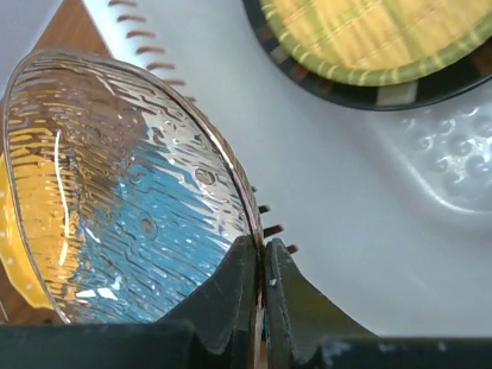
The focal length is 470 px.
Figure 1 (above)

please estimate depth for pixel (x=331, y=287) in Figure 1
21.7 cm
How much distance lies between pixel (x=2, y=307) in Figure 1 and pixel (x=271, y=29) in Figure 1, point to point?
52.6 cm
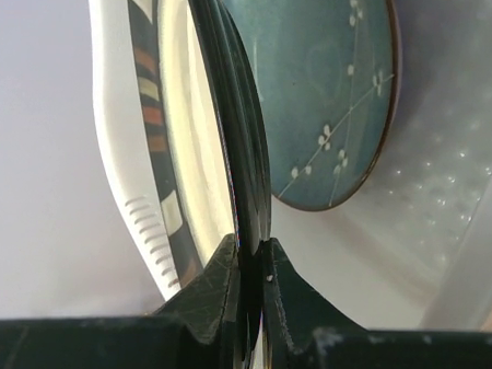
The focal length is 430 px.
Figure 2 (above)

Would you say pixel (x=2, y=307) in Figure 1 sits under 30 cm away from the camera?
No
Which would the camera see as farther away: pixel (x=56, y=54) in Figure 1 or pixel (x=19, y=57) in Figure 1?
Pixel (x=19, y=57) in Figure 1
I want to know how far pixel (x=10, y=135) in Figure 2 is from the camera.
49.1 cm
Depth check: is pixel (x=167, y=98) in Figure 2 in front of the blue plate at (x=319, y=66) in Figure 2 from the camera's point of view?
Yes
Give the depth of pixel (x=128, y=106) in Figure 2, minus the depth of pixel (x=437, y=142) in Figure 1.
7.2 cm
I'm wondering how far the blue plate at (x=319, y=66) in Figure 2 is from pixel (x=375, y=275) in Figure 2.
15.2 cm
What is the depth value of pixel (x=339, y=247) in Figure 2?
32.0 cm
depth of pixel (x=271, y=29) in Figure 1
30.8 cm
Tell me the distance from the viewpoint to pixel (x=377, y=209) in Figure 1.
29.7 cm
